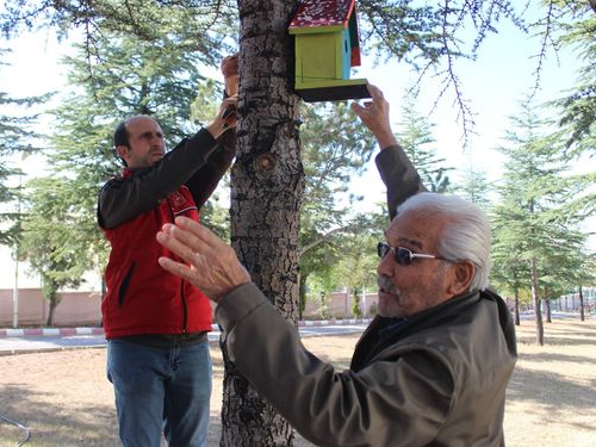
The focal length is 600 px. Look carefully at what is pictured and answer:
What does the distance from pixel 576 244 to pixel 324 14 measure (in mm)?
28680

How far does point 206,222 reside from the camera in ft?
56.8

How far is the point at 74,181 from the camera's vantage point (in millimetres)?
16787

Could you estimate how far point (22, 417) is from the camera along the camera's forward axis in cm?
820

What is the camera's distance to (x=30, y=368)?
13.4m

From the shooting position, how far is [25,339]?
20115 millimetres

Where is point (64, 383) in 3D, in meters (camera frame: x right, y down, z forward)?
(-4.57, 3.13, 11.68)

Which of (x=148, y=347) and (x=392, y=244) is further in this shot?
(x=148, y=347)

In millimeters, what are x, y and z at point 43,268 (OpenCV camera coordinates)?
(-11971, 2129, 27978)

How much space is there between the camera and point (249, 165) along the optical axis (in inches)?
93.7

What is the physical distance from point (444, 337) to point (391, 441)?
0.27m

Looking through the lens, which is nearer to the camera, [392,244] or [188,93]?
[392,244]

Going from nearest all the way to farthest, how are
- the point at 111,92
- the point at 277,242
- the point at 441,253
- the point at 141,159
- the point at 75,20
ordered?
the point at 441,253 < the point at 277,242 < the point at 141,159 < the point at 75,20 < the point at 111,92

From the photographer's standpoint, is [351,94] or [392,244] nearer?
[392,244]

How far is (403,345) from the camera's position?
4.72 ft

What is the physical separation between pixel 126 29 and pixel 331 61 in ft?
7.61

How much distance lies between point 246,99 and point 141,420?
143cm

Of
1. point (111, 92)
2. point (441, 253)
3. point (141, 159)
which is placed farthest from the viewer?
point (111, 92)

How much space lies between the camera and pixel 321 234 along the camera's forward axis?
20679 millimetres

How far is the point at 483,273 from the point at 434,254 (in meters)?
0.16

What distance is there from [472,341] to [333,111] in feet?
53.6

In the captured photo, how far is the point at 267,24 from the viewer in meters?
2.52

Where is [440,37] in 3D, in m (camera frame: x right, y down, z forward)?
(0.95, -1.24, 4.01)
